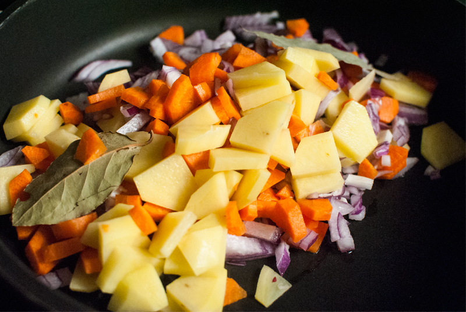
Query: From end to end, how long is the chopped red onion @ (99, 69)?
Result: 1.3 in
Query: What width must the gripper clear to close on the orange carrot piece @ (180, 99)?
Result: 0.5 in
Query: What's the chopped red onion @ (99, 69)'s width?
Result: 0.3 in
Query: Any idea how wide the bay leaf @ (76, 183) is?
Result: 0.9 in
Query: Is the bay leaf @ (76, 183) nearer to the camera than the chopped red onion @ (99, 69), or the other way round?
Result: the bay leaf
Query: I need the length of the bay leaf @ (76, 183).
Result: 2.4 in
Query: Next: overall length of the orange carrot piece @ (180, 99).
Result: 0.8 in
